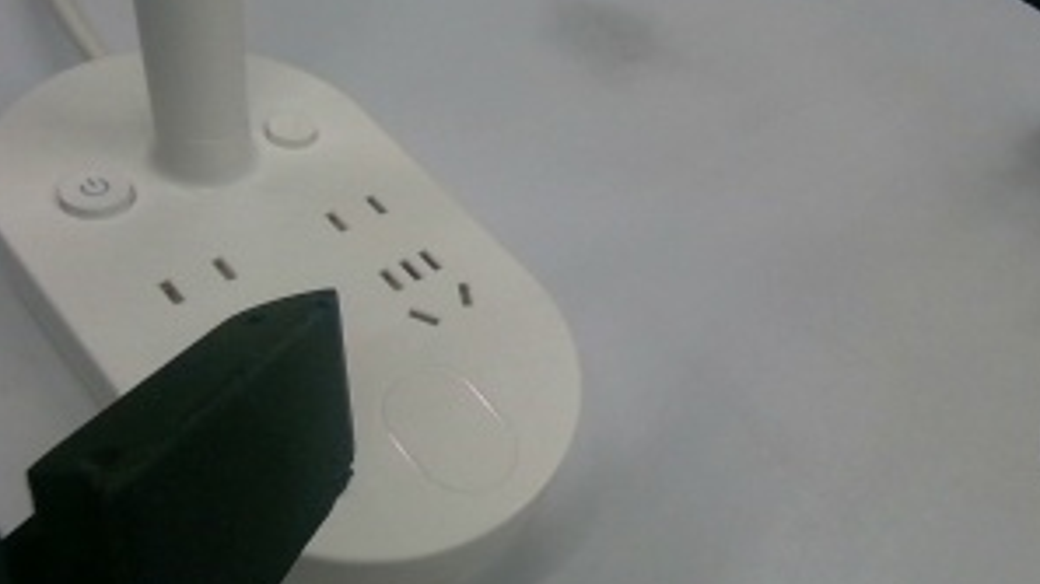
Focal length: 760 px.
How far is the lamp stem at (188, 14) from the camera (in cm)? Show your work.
Physical size ≈ 2.2 cm
Edge pixels: (137, 17), (241, 11)
Apparent size = √((241 - 137)² + (17 - 11)²) = 104 px
Depth = focal length · physical size / apparent size = 760 · 2.2 / 104 = 16.1 cm
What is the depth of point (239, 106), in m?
0.190
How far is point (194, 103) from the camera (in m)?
0.181
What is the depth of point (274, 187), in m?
0.206
